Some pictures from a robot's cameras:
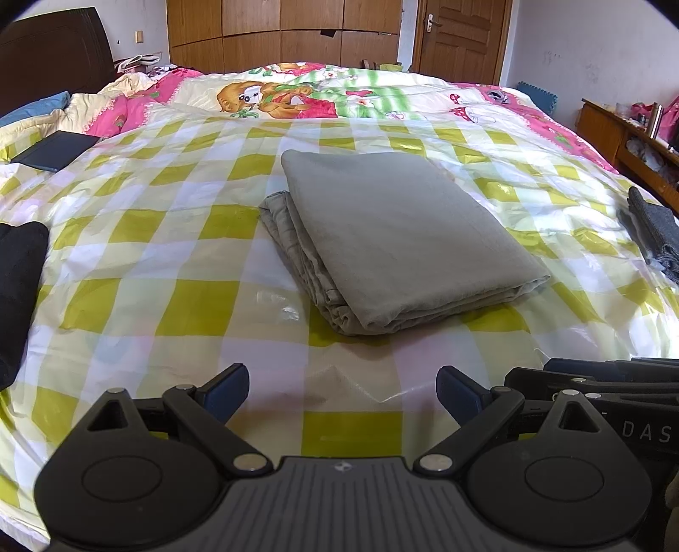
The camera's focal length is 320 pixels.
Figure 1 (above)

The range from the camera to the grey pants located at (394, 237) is twenty-three centimetres.
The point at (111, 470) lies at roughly five centimetres from the camera.
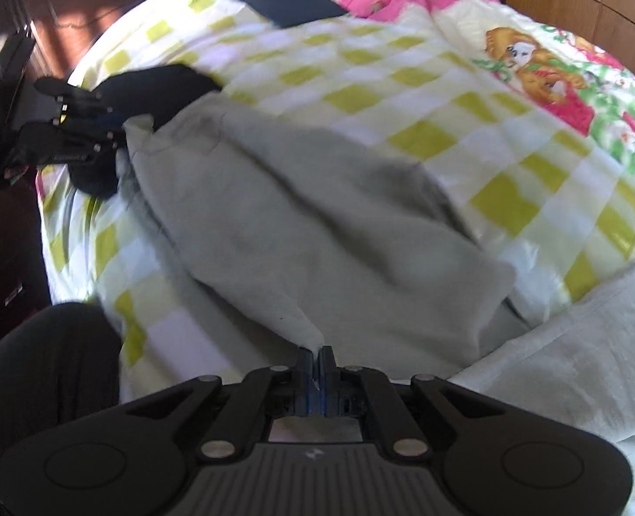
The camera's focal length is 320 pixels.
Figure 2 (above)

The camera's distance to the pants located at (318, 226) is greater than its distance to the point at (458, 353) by four centimetres.
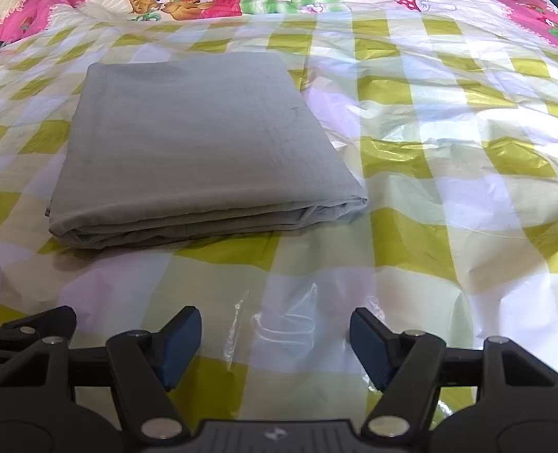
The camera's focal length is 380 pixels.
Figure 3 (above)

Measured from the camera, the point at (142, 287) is nineteen centimetres away.
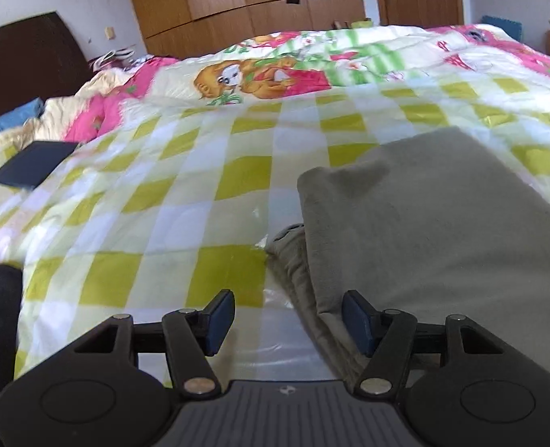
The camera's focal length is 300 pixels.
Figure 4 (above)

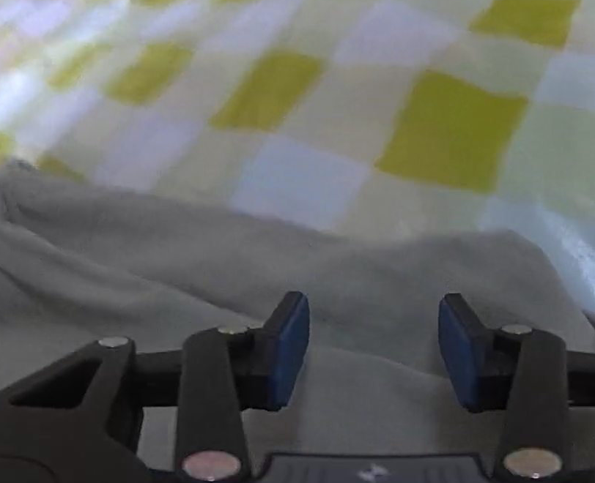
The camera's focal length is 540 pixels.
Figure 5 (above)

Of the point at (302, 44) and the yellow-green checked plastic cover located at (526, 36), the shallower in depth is the yellow-green checked plastic cover located at (526, 36).
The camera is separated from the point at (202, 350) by nine centimetres.
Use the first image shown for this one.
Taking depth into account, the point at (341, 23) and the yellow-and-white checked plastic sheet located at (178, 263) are two hundred twenty-seven centimetres apart.
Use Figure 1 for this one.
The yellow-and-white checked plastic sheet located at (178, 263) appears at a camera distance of twenty-five centimetres.
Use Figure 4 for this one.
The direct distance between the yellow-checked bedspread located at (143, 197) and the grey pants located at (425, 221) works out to twenty-eight centimetres.
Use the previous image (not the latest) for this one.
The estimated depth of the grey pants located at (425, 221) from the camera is sixteen centimetres.
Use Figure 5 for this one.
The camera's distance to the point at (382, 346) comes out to sixteen centimetres.
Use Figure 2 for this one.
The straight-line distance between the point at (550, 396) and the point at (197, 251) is twenty-six centimetres.
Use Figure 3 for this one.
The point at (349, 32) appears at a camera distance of fifty-one centimetres.
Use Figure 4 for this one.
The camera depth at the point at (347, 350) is fourteen centimetres.
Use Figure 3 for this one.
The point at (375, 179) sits twenty-eight centimetres from the camera.
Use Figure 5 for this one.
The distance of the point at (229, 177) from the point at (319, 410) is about fourteen centimetres.
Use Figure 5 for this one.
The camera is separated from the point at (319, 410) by fifteen centimetres.
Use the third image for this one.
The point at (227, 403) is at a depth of sixteen centimetres.
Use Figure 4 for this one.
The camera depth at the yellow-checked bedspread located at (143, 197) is thirty-one centimetres.
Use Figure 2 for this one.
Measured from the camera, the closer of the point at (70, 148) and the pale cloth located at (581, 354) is the pale cloth located at (581, 354).
